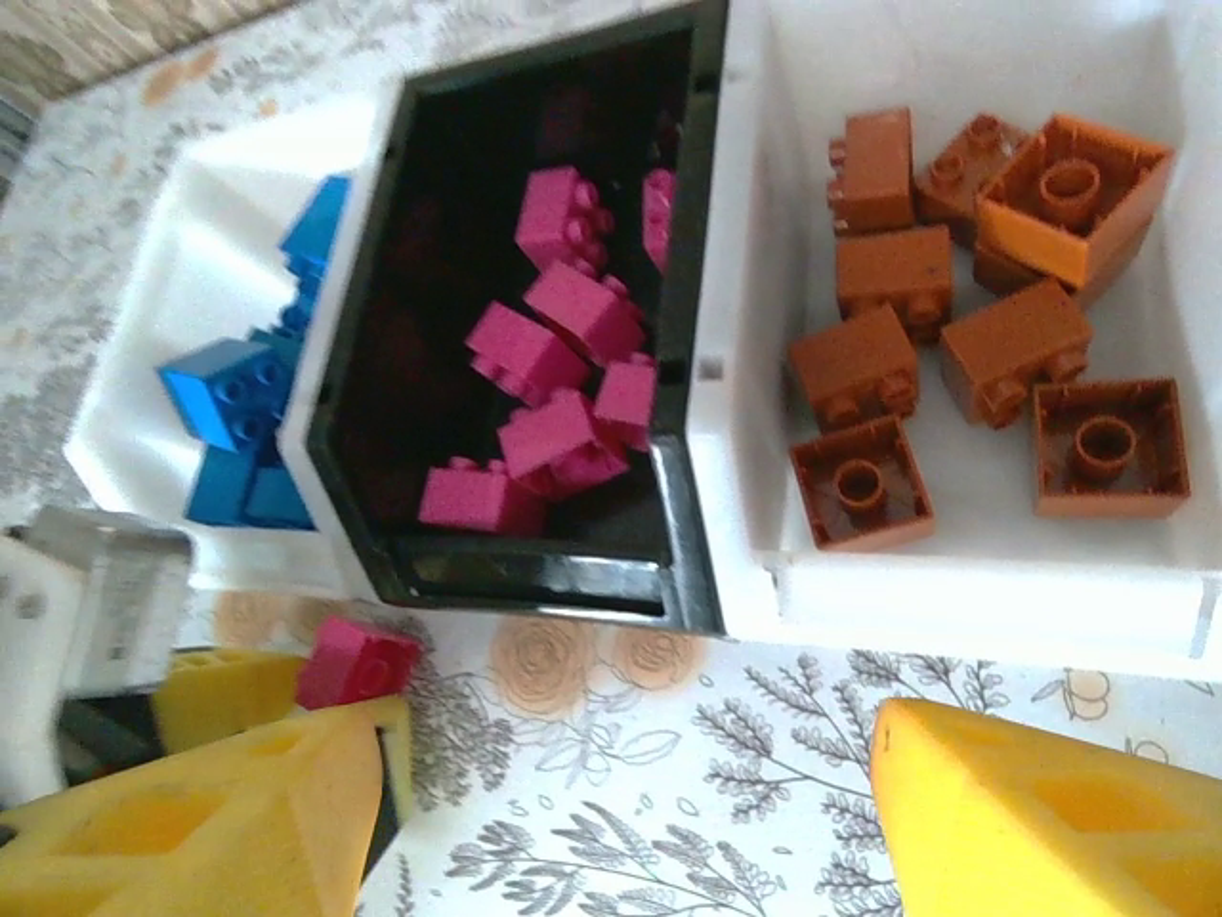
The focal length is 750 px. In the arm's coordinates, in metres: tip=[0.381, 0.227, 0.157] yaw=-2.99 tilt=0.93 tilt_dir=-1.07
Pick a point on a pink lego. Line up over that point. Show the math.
Pink lego: pixel (524, 358)
Where the gripper would land: (827, 762)
Offset right in the image: about -0.078 m
Offset up in the image: about 0.128 m
Image right, in the arm's axes = (cos(yaw), sin(yaw)) = (cos(-2.99), sin(-2.99)) = (-0.989, -0.151)
Image up, in the arm's axes = (-sin(yaw), cos(yaw)) = (0.151, -0.989)
Move = offset right * image right + offset up * image up = -0.078 * (-0.989, -0.151) + 0.128 * (0.151, -0.989) = (0.096, -0.115) m
Goal = tip + move = (0.381, 0.227) + (0.096, -0.115) = (0.477, 0.112) m
Distance to move = sqrt(0.096^2 + (-0.115)^2) = 0.150 m
Lined up already (within 0.02 m)? 0.150 >= 0.02, so no
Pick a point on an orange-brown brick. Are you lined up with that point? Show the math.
Orange-brown brick: pixel (1028, 339)
Where the gripper would land: (827, 762)
Offset right in the image: about 0.071 m
Offset up in the image: about 0.099 m
Image right, in the arm's axes = (cos(yaw), sin(yaw)) = (cos(-2.99), sin(-2.99)) = (-0.989, -0.151)
Image up, in the arm's axes = (-sin(yaw), cos(yaw)) = (0.151, -0.989)
Move = offset right * image right + offset up * image up = 0.071 * (-0.989, -0.151) + 0.099 * (0.151, -0.989) = (-0.055, -0.109) m
Goal = tip + move = (0.381, 0.227) + (-0.055, -0.109) = (0.326, 0.118) m
Distance to move = sqrt((-0.055)^2 + (-0.109)^2) = 0.122 m
Lined up (within 0.02 m)? 0.122 >= 0.02, so no
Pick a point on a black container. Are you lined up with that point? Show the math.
Black container: pixel (617, 104)
Where the gripper would land: (827, 762)
Offset right in the image: about -0.030 m
Offset up in the image: about 0.199 m
Image right, in the arm's axes = (cos(yaw), sin(yaw)) = (cos(-2.99), sin(-2.99)) = (-0.989, -0.151)
Image up, in the arm's axes = (-sin(yaw), cos(yaw)) = (0.151, -0.989)
Move = offset right * image right + offset up * image up = -0.030 * (-0.989, -0.151) + 0.199 * (0.151, -0.989) = (0.060, -0.192) m
Goal = tip + move = (0.381, 0.227) + (0.060, -0.192) = (0.441, 0.035) m
Distance to move = sqrt(0.060^2 + (-0.192)^2) = 0.201 m
Lined up (within 0.02 m)? 0.201 >= 0.02, so no
